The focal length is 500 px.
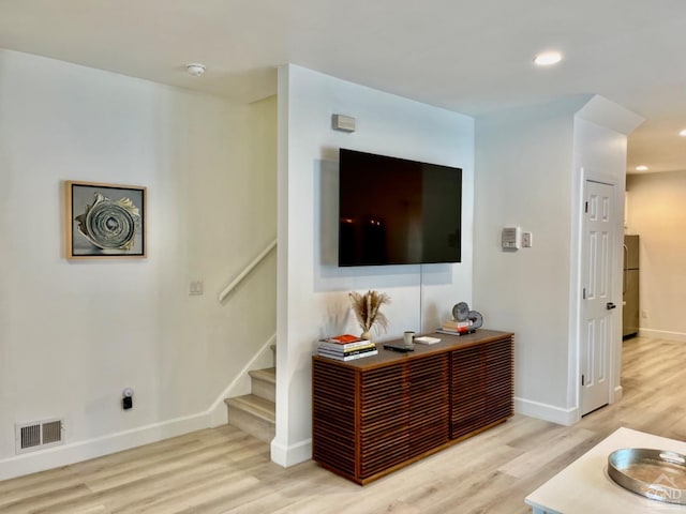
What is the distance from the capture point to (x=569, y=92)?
3762 mm

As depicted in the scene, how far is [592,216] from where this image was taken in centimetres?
423

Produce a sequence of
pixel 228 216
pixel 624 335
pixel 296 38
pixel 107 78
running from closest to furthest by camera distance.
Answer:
1. pixel 296 38
2. pixel 107 78
3. pixel 228 216
4. pixel 624 335

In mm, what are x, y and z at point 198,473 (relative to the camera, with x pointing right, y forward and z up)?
(-897, 3113, -1350)

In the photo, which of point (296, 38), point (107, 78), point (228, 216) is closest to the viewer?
point (296, 38)

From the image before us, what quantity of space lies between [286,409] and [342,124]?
1.95 metres

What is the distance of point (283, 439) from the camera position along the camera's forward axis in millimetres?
3271

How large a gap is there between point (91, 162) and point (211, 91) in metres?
1.03

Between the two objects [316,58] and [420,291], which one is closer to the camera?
[316,58]

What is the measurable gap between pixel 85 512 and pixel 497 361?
2953mm

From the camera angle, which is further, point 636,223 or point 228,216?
point 636,223

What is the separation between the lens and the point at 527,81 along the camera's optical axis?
352 cm

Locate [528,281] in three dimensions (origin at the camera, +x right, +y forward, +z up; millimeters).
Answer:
(1564, 4211, -203)

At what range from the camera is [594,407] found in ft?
14.2

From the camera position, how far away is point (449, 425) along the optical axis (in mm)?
3559

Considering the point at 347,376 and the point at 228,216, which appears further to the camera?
the point at 228,216

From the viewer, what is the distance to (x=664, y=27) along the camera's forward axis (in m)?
2.59

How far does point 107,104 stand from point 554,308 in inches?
145

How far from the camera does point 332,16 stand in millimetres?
2496

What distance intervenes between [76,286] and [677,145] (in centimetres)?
624

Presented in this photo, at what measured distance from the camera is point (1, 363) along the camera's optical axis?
300 centimetres

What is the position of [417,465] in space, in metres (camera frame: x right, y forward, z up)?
(0.48, 3.26, -1.36)

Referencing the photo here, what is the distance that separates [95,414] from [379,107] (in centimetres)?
295
